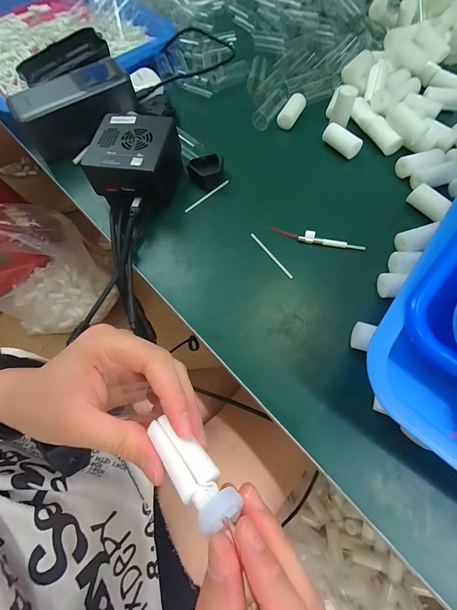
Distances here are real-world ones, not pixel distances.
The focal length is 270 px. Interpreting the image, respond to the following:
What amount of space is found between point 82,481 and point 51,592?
7.8 cm

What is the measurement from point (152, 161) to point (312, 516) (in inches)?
22.64

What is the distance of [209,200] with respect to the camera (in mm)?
290

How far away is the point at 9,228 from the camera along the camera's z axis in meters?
0.73

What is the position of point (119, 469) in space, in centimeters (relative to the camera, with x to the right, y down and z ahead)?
(-12.3, 18.5, 30.4)

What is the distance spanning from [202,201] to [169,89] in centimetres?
19.1

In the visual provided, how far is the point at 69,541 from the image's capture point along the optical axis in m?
0.25

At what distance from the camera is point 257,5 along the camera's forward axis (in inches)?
17.43

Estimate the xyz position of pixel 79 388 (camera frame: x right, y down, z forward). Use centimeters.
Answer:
(-8.1, 4.6, 14.8)

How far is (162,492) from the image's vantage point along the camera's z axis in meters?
0.32

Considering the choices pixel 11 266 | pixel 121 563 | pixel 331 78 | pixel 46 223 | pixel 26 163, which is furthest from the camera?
pixel 26 163

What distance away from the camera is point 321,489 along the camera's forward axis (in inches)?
18.77

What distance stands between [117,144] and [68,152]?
0.10 m

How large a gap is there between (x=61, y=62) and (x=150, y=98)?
129 millimetres

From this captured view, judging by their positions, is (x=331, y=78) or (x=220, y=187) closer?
(x=220, y=187)

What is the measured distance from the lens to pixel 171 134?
0.27 metres

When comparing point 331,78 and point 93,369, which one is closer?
point 93,369

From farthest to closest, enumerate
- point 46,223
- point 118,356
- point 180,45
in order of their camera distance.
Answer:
point 46,223 > point 180,45 > point 118,356

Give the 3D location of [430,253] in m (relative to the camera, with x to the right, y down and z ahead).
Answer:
(0.136, -0.035, 0.183)

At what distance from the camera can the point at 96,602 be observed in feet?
0.80

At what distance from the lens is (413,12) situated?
14.30 inches

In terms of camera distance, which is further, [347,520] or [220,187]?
[347,520]

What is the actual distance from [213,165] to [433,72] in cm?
29.9
